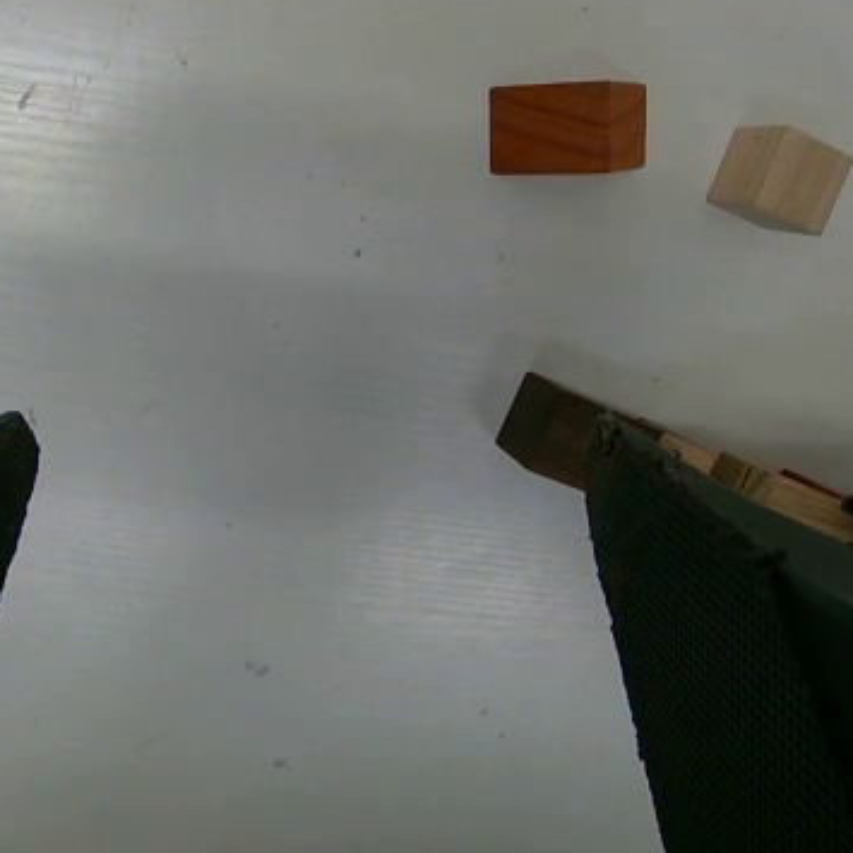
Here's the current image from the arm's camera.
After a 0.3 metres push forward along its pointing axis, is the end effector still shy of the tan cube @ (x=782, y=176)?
No
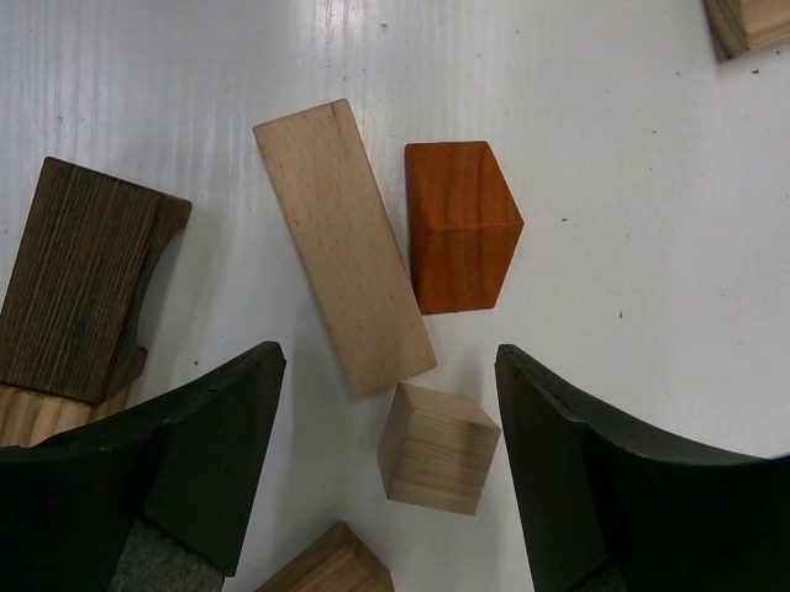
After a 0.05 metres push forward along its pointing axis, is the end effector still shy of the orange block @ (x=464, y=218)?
No
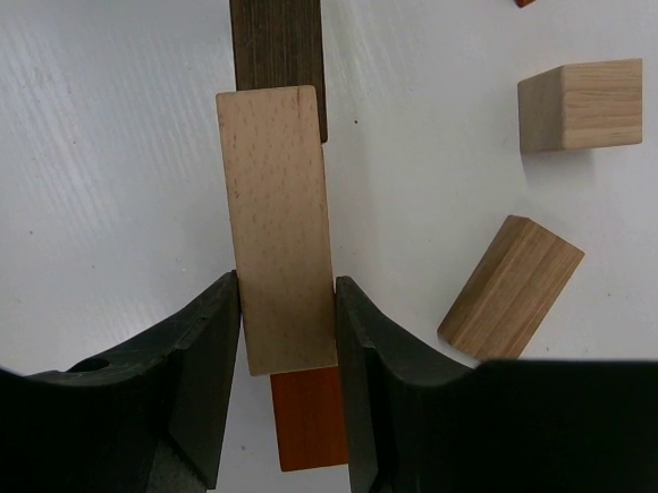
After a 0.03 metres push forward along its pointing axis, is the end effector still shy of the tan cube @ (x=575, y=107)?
Yes
